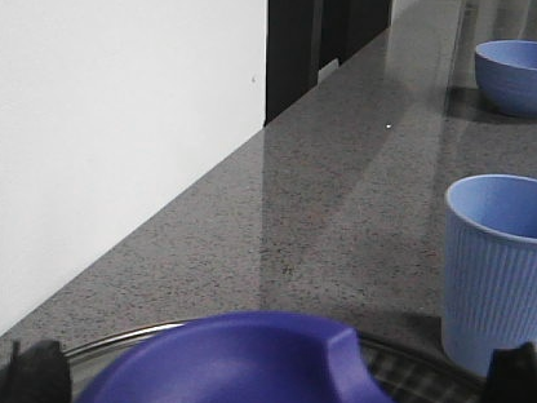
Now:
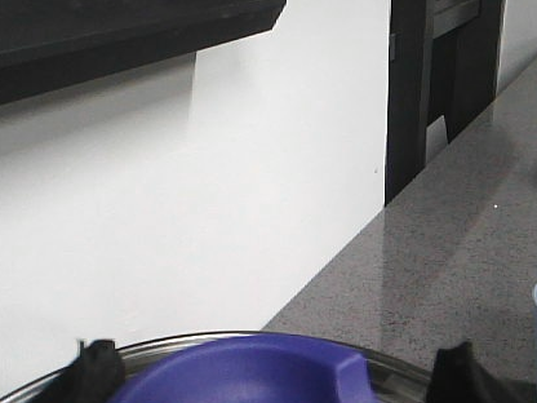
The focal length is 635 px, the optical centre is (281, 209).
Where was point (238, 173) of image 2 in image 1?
[40, 35]
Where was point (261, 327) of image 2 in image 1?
[97, 259]
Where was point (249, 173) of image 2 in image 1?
[61, 40]
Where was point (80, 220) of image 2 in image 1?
out of view
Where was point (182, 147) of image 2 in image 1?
out of view
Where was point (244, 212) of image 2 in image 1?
[55, 95]
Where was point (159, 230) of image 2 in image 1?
out of view
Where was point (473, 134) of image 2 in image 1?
[365, 58]
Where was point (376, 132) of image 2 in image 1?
[251, 29]
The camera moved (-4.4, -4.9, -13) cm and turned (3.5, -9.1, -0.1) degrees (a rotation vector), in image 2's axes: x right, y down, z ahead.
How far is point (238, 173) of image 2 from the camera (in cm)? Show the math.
Same point in image 1: (40, 35)
Lens distortion: small
Without the rotation = (40, 35) rotated by (-3.5, 9.1, 0.1) degrees = (153, 83)
Disparity in y = 83 - 173 = -90 px
Pixels from centre = 83 - 209 = -126 px
Depth = (focal length * move down - pixels from centre * move ahead) / disparity = (635 * (-4.9) - (-126) * (-13)) / (-90) = (-3111.5 - 1638) / (-90) = -4749.5 / (-90) = 52.8 cm
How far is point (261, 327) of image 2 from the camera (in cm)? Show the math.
Same point in image 1: (97, 259)
Lens distortion: small
Without the rotation = (97, 259) rotated by (-3.5, 9.1, 0.1) degrees = (201, 296)
Disparity in x = 201 - 261 = -60 px
Pixels from centre = 201 - 281 = -80 px
Depth = (focal length * move right - pixels from centre * move ahead) / disparity = (635 * (-4.4) - (-80) * (-13)) / (-60) = (-2794 - 1040) / (-60) = -3834 / (-60) = 63.9 cm
